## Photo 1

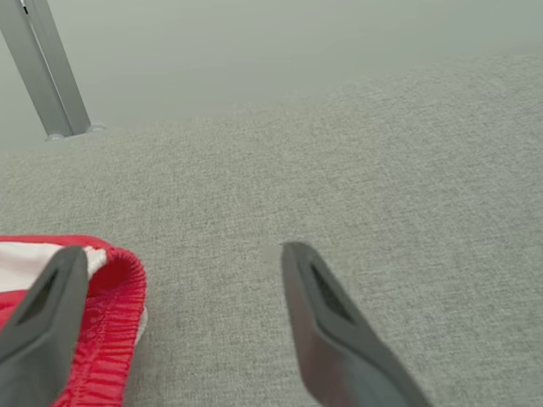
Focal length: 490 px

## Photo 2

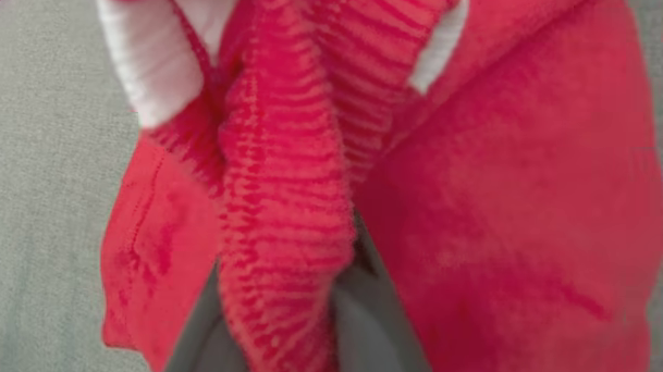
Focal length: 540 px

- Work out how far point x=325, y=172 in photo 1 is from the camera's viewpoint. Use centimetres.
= 28.8
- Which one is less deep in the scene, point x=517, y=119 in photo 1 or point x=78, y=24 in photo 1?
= point x=517, y=119 in photo 1
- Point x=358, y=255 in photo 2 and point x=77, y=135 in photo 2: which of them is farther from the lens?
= point x=77, y=135 in photo 2
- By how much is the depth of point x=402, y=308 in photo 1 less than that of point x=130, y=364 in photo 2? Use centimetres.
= 3.5
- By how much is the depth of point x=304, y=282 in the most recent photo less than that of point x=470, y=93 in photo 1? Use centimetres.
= 28.3
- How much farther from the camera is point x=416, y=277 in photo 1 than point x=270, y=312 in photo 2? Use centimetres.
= 15.0
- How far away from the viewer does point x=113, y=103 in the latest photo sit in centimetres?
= 27.2
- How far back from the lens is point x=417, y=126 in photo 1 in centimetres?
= 32.3
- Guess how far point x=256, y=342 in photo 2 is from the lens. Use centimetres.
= 7.0
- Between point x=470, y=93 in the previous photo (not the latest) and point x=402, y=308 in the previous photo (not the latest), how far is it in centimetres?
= 20.1
